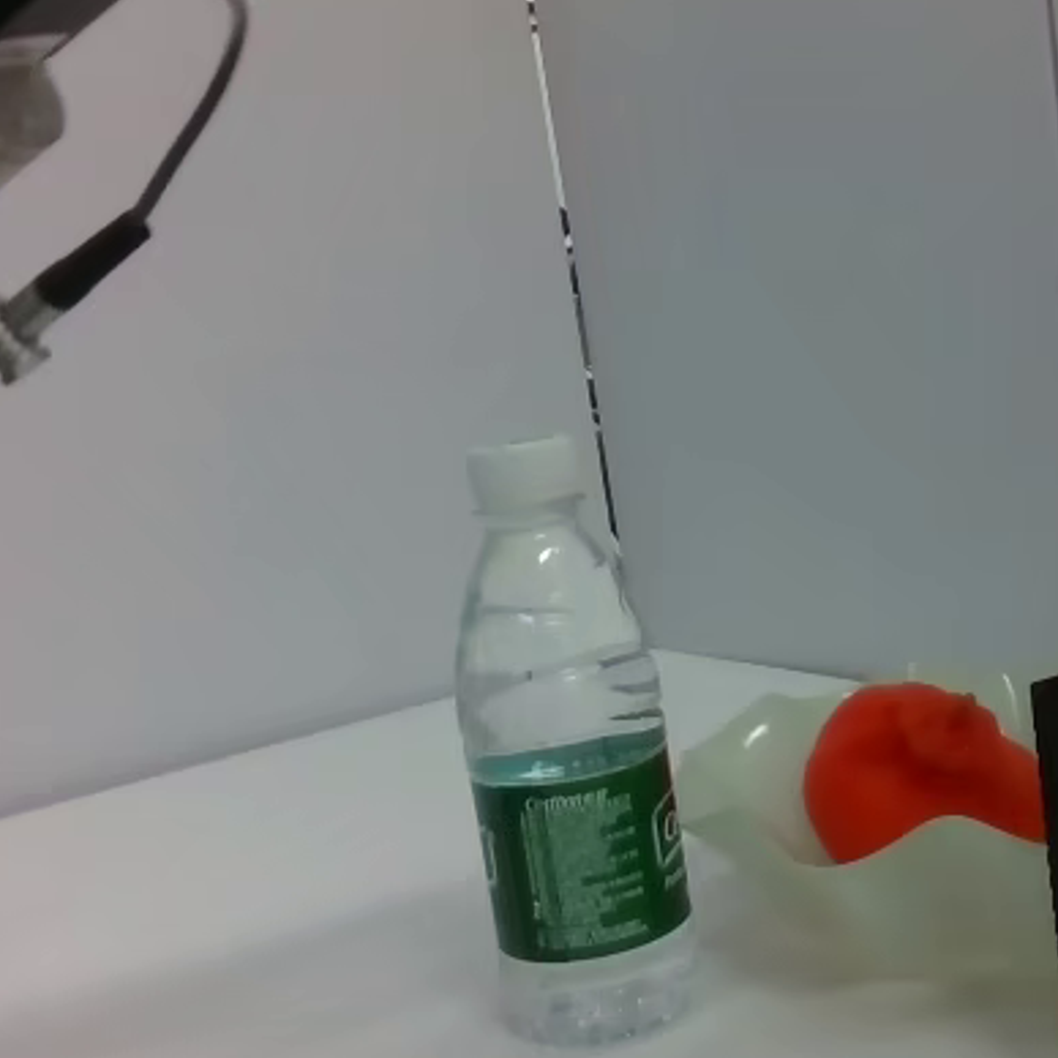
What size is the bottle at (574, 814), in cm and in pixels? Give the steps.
Real span ≈ 17.5 cm
Endpoints: (520, 442), (608, 1039)
Span in the image = √((608 − 520)² + (1039 − 442)²) = 603 px
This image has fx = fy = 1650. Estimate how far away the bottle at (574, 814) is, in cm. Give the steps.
Depth = focal length × real span / span in the image = 1650 × 17.5 / 603 = 47.9 cm
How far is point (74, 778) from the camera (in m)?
0.886
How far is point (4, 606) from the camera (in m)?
0.859
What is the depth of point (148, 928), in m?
0.651
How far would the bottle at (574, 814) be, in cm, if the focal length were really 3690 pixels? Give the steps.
Depth = focal length × real span / span in the image = 3690 × 17.5 / 603 = 107.1 cm
